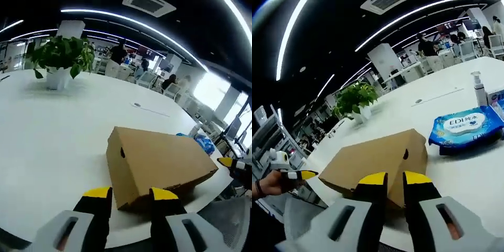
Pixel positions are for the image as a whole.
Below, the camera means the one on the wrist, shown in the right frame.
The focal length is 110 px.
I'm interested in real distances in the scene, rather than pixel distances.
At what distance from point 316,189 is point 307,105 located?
6515 mm

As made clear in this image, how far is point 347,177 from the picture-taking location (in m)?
0.216

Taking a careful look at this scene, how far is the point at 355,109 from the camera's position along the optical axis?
0.710 meters

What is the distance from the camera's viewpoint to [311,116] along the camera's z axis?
5.666 metres

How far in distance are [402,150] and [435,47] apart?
2.832 m

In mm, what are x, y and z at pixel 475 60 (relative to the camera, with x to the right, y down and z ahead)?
(779, -555, 521)

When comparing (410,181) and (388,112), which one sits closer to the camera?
(410,181)

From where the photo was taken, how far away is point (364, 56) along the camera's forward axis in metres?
5.286

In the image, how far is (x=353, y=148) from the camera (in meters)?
0.325

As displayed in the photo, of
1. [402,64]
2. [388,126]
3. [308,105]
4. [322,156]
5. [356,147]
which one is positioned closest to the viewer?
[356,147]

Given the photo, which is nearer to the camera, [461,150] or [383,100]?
[461,150]

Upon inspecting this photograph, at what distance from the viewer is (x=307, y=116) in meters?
5.523

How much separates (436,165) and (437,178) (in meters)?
0.035

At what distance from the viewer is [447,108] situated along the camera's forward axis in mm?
344

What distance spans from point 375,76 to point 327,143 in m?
5.536

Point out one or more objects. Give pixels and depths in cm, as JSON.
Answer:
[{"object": "white label", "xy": [465, 128], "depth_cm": 17.6}]

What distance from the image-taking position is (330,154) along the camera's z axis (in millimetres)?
761

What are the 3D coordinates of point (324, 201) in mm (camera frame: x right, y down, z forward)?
(-237, 312, 344)
